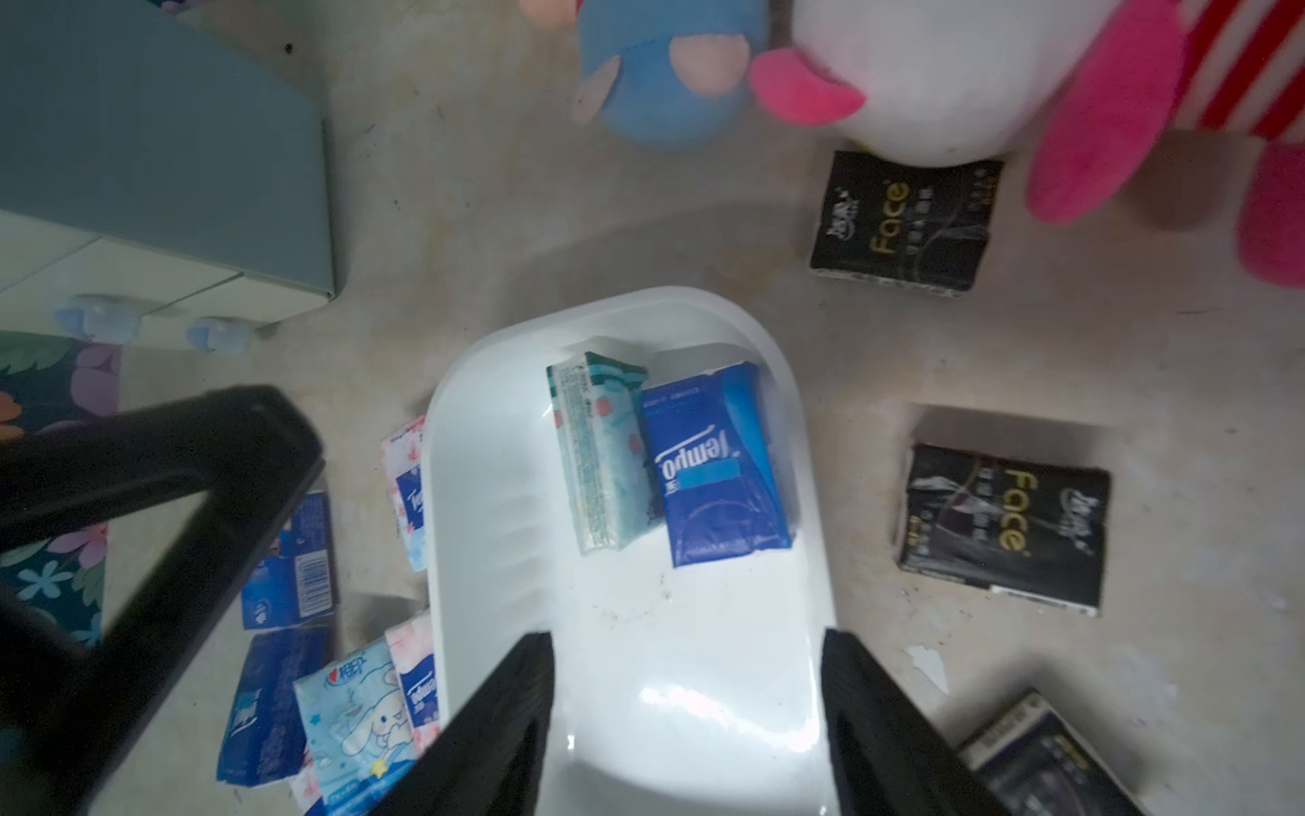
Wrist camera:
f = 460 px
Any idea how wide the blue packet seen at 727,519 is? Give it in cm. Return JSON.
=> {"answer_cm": 4.5}
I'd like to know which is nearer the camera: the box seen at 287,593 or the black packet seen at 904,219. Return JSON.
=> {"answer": "black packet"}
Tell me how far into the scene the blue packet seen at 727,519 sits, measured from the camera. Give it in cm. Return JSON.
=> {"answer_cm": 17.4}
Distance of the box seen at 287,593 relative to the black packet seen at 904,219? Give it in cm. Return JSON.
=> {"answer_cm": 38.0}
